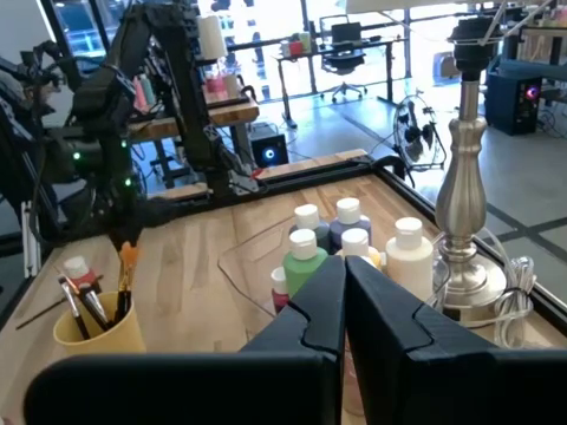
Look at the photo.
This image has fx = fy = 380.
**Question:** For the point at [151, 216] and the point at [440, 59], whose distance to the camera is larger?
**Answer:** Looks like the point at [440, 59].

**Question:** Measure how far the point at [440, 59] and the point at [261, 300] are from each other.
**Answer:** Best guess: 490.0 centimetres.

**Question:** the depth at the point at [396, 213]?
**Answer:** Roughly 73.7 centimetres from the viewpoint.

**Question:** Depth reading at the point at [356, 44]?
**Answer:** The point at [356, 44] sits about 366.5 centimetres away.

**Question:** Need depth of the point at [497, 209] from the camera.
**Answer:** Approximately 220.6 centimetres.

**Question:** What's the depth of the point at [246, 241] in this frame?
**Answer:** Looks like 73.6 centimetres.

